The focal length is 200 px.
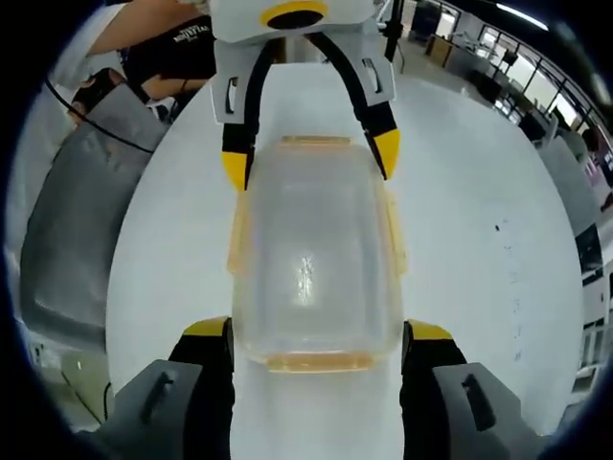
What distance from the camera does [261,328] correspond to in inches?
5.63

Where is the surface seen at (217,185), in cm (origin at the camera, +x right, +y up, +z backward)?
(-12.2, 6.1, -23.2)

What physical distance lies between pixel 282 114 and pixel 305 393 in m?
0.38

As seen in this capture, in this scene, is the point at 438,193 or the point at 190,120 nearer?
the point at 438,193

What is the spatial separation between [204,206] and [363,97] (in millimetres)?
208

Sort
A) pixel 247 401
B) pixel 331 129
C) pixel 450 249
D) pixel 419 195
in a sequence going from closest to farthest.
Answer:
pixel 247 401
pixel 450 249
pixel 419 195
pixel 331 129

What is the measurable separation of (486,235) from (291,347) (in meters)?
0.29

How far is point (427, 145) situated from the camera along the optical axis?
0.904ft

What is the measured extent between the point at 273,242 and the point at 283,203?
3.8cm

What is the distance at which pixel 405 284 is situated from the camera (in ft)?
0.62

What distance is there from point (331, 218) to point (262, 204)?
0.06 meters

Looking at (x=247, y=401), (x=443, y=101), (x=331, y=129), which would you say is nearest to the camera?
(x=247, y=401)

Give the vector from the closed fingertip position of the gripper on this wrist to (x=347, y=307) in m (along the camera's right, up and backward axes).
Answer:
(0.015, -0.003, -0.025)

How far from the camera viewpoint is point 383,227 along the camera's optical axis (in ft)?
0.57

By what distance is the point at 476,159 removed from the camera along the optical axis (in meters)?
0.28

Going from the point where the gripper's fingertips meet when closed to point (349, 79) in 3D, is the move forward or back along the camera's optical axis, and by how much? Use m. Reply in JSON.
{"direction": "back", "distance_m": 0.028}

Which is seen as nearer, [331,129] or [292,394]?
[292,394]

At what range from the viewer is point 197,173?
241 millimetres

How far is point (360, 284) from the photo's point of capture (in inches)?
6.32

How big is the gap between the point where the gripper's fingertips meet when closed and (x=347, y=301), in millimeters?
31

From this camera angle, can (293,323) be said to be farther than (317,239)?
No

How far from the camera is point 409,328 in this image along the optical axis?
9.8 cm

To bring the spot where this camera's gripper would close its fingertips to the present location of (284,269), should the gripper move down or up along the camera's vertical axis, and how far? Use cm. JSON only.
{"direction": "up", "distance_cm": 2.5}

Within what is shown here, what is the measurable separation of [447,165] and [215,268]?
354 millimetres

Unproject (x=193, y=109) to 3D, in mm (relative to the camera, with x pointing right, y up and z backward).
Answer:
(-259, 267, -319)

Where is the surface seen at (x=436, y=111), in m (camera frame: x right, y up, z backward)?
(0.272, 0.272, -0.332)

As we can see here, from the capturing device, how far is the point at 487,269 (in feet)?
0.64
